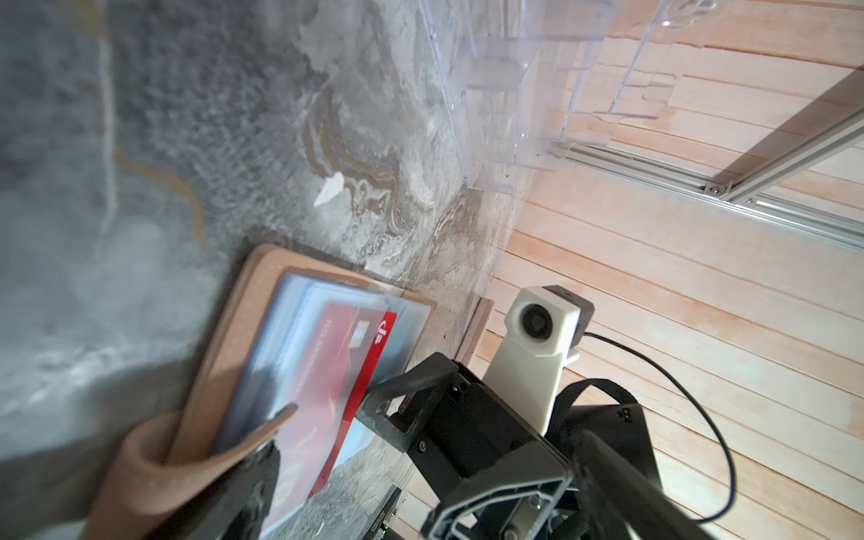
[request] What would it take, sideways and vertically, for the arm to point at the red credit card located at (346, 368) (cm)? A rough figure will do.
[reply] left: 3 cm, then up: 0 cm
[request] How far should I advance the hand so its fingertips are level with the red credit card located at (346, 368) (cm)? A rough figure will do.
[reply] ~3 cm
